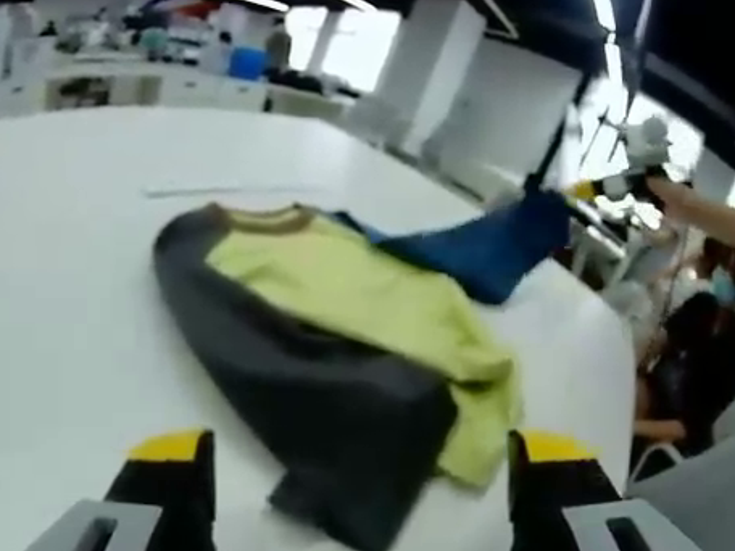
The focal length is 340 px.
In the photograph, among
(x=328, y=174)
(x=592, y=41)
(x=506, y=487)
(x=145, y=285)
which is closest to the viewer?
(x=506, y=487)

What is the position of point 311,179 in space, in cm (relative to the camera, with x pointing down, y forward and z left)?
(-16.4, 56.2, 9.4)

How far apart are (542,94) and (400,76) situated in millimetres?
1969

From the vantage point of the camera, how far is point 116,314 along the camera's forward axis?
19.5cm

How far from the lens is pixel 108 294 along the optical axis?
0.21m

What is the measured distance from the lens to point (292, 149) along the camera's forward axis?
69.7 centimetres

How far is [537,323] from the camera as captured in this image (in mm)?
420

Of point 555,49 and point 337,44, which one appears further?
point 337,44

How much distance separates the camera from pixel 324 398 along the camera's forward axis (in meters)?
0.17

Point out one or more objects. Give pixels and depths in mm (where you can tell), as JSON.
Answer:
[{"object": "blue sleeve", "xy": [482, 247], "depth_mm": 422}, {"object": "dark grey sleeve", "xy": [313, 395], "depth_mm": 172}, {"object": "brown collar", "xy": [261, 216], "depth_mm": 379}, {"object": "white table", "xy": [7, 314]}]

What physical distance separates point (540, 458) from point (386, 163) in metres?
0.88

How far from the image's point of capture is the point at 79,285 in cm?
19.8

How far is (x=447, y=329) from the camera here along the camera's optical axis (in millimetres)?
311

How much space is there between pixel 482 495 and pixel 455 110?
5228mm

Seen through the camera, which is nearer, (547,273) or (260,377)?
(260,377)

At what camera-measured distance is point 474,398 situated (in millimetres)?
222

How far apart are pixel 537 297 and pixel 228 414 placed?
47.6 centimetres

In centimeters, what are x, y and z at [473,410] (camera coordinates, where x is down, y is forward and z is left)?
(9.2, 21.5, -7.3)
